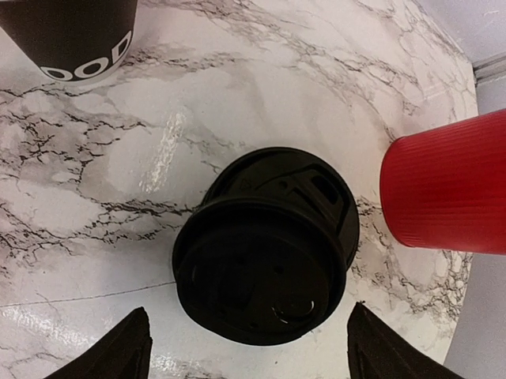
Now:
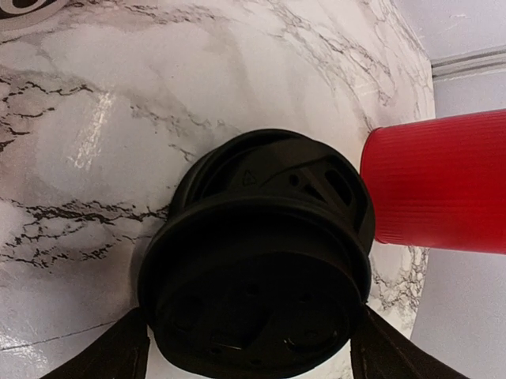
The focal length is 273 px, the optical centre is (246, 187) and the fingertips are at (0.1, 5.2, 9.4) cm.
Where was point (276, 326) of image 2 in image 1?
[262, 293]
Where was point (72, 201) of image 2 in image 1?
[132, 200]
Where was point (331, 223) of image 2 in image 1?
[301, 214]
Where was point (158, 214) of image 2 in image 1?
[193, 210]
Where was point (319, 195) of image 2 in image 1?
[305, 196]
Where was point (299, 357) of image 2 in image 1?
[287, 325]
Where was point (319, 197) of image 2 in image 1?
[305, 197]
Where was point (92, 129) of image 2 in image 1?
[145, 152]
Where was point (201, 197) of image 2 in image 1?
[213, 198]
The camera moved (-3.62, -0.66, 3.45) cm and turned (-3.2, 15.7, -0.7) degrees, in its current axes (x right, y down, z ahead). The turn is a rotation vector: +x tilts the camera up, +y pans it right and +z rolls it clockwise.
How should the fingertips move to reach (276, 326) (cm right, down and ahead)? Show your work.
Match in image 1: (262, 293)
Lens distortion: large, but it has little effect on this depth
Corrected for the turn = (262, 293) rotated by (3.2, -15.7, 0.7) degrees = (185, 278)
Shift in x = 185 - 276 = -91 px
Pixels from centre = 185 - 246 = -61 px
Depth = (focal length × move right - pixels from centre × move ahead) / shift = (273 × (-3.62) - (-61) × 3.45) / (-91) = (-988.26 - (-210.45)) / (-91) = -777.81 / (-91) = 8.5 cm
Right of the camera ≈ 1.0 cm
Down from the camera ≈ 4.8 cm
From the fingertips = (right, down, depth) - fingertips = (1.0, 4.8, 8.5) - (0.1, 5.2, 9.4) = (0.9, -0.4, -0.9) cm
Between the fingers? yes
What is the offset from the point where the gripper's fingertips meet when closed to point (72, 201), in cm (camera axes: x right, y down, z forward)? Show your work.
Match in image 1: (132, 200)
Lens distortion: too large to triangulate
Estimated depth ≈ 8.8 cm
Right of the camera ≈ -6.5 cm
Down from the camera ≈ 0.5 cm
From the fingertips = (right, down, depth) - fingertips = (-6.5, 0.5, 8.8) - (0.1, 5.2, 9.4) = (-6.6, -4.7, -0.6) cm
Between the fingers? no
